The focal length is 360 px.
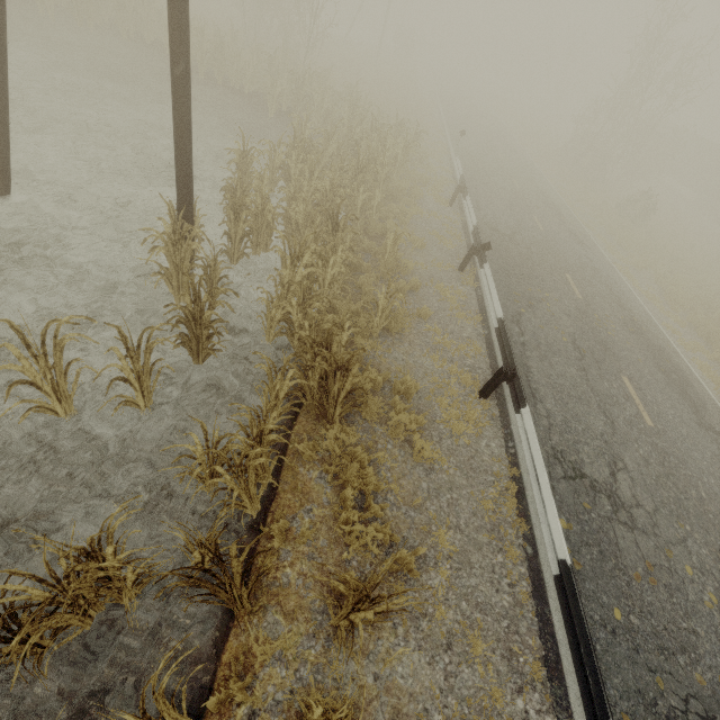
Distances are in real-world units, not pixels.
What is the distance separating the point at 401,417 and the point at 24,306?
6.31 metres

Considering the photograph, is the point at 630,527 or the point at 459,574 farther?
the point at 630,527

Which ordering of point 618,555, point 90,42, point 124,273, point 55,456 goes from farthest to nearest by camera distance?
point 90,42 → point 124,273 → point 618,555 → point 55,456

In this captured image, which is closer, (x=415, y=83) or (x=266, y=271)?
(x=266, y=271)

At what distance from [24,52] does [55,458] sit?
1544cm

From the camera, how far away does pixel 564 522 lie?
5.69 meters

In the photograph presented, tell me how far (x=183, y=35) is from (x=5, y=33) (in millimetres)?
2952

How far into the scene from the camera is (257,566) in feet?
14.1

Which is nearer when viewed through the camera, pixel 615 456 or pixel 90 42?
pixel 615 456

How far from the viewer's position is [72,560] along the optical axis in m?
2.95

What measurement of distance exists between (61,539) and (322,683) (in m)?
3.23

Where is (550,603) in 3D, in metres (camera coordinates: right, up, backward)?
(2.55, -3.25, -4.81)

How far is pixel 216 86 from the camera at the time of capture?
51.9 feet

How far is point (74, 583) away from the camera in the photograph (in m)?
2.90

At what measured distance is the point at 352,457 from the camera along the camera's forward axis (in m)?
5.40

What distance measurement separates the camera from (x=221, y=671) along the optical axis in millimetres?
3615

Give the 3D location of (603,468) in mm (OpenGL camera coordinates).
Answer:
(4569, -2037, -6754)

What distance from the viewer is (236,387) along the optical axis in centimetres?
601

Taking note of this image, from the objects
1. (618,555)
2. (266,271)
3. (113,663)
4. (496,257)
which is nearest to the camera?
(113,663)

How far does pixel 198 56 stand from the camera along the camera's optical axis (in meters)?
15.1

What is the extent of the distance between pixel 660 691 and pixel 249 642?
504cm
